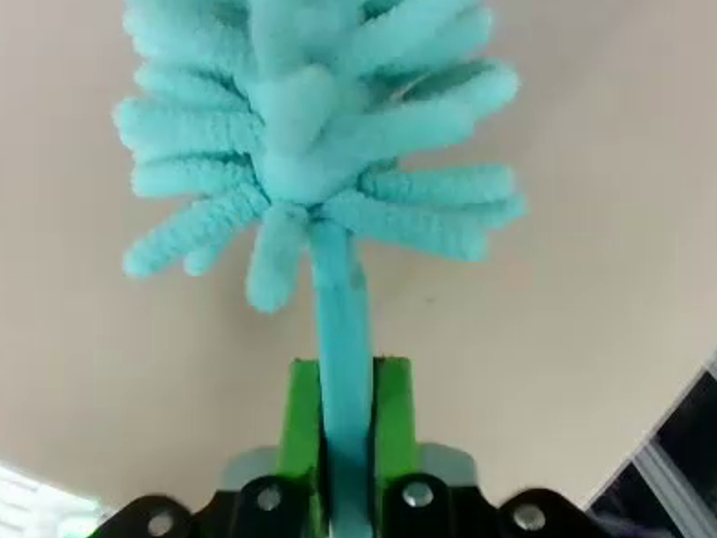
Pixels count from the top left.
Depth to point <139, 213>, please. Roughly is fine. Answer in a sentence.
The z-distance from the camera to point <139, 213> is 25 centimeters.
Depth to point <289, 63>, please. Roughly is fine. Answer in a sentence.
The z-distance from the camera to point <289, 63> is 10 centimeters.
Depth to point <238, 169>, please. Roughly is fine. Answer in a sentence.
The z-distance from the camera to point <238, 169> is 11 centimeters.
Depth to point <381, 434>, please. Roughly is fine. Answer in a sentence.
The z-distance from the camera to point <381, 434> is 12 centimeters.
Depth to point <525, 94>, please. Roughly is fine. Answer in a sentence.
The z-distance from the camera to point <525, 94> is 26 centimeters.
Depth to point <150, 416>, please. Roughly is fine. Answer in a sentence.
The z-distance from the camera to point <150, 416> is 30 centimeters.
